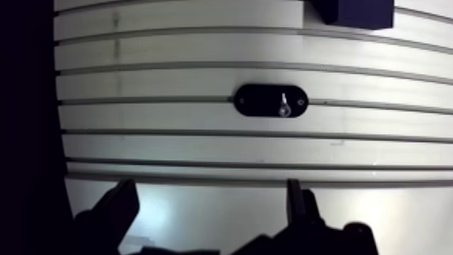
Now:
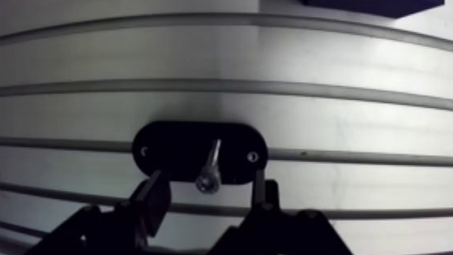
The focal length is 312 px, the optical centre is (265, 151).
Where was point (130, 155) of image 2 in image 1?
[232, 103]
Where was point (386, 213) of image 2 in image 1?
[372, 137]
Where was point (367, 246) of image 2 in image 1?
[362, 157]
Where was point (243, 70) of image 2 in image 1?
[294, 58]
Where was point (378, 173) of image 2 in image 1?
[365, 113]
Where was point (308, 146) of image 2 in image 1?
[328, 98]
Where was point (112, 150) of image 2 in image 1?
[217, 101]
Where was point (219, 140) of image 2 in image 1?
[283, 93]
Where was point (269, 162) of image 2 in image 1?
[308, 105]
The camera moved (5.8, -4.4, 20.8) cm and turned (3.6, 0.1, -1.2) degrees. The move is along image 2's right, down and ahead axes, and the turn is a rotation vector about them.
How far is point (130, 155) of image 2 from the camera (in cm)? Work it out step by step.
In image 1: (232, 103)
Lens distortion: too large to triangulate
Depth: about 23.5 cm
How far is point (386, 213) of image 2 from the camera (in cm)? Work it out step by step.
In image 1: (372, 137)
Lens distortion: too large to triangulate
Depth: about 25.6 cm
